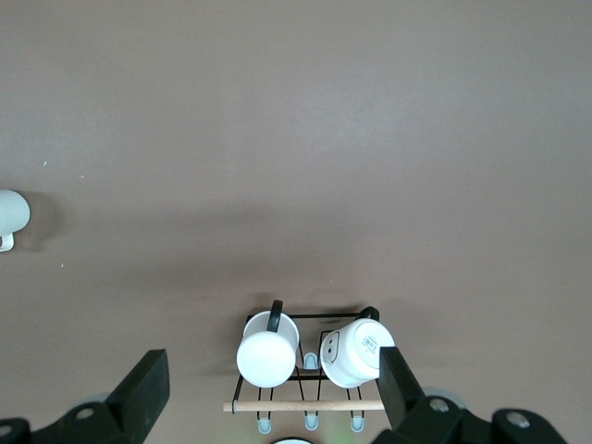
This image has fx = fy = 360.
A straight line from point [377, 268] to the cup at [11, 214] would be 63.0 cm long.
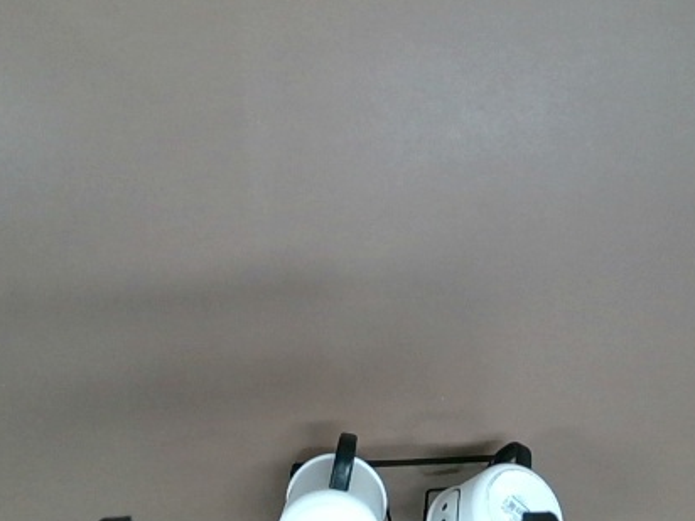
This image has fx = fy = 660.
A straight line from point [427, 221] to point [201, 32] would be 27.4 cm long.
